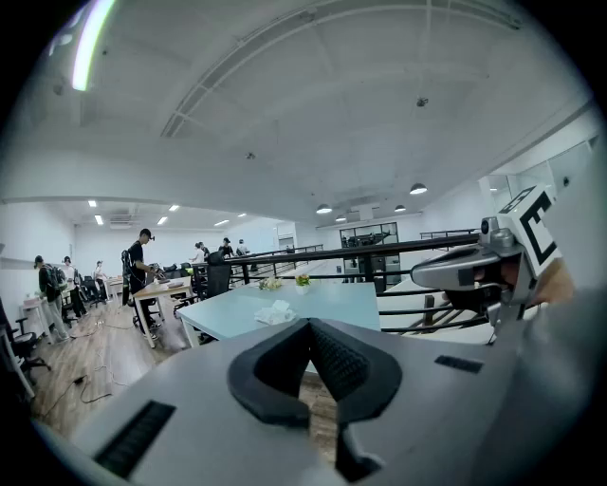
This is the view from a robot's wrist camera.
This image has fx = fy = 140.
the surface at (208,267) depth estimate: 1.71 m
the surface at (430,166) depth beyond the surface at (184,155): 1.51 m
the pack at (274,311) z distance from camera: 0.63 m
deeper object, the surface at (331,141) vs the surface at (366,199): The surface at (366,199)
